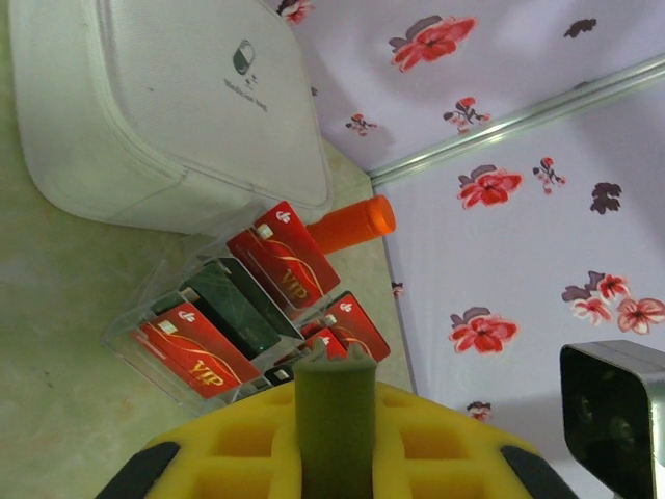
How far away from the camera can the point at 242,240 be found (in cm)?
29.8

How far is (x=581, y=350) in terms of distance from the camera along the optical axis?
0.14 meters

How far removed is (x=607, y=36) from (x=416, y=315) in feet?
1.82

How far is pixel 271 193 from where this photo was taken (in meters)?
0.33

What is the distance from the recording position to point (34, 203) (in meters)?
0.25

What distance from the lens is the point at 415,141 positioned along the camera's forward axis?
2.634 feet

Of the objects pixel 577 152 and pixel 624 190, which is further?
pixel 577 152

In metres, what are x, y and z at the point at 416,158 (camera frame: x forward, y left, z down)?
(0.847, -0.173, -0.188)

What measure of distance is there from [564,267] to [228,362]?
0.63m

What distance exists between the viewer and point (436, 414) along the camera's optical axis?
0.240ft

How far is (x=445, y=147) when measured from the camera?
2.691 feet

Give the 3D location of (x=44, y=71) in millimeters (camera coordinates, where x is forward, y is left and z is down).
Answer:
(242, 173, -107)

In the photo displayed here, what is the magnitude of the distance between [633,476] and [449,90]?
651 millimetres

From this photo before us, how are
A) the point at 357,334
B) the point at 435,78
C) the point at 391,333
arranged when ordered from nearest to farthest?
the point at 357,334 → the point at 435,78 → the point at 391,333

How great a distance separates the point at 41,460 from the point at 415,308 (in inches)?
26.59

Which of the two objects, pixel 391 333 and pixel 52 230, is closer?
pixel 52 230

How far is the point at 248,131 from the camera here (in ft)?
1.07
